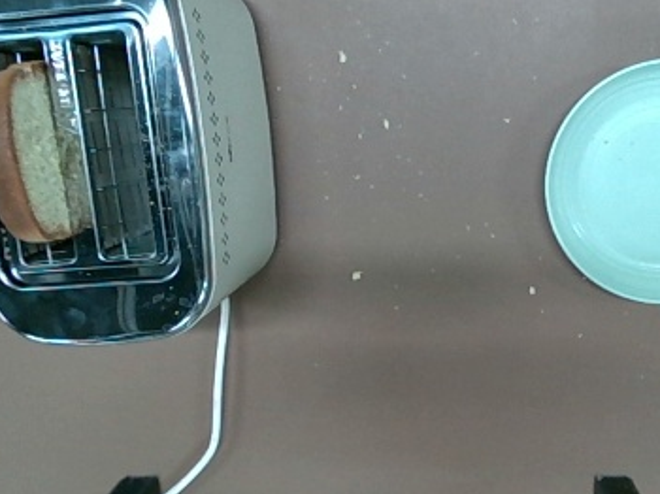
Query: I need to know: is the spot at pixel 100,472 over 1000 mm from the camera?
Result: No
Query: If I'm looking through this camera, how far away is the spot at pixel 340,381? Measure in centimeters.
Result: Roughly 66.1 cm
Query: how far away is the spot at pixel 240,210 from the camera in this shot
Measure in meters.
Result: Roughly 0.533 m
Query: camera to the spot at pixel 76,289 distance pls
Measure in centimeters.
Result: Roughly 48.4 cm
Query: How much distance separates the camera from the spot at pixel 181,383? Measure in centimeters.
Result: Roughly 69.0 cm
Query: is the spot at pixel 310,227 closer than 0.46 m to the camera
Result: No
